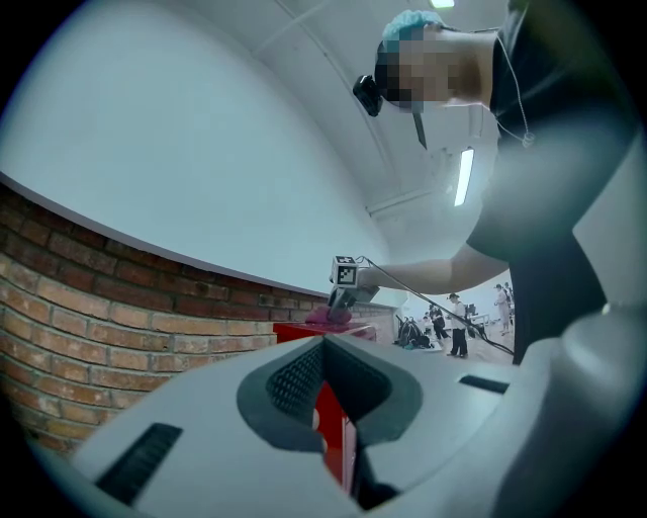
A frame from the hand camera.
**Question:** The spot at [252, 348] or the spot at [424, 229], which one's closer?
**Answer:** spot at [252, 348]

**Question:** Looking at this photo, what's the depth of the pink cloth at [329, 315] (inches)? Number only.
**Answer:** 17.6

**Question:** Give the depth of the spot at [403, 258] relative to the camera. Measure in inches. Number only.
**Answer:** 127.0

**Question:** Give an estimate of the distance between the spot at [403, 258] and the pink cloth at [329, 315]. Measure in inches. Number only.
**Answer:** 130.1

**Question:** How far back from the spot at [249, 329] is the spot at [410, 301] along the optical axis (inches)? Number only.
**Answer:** 96.9

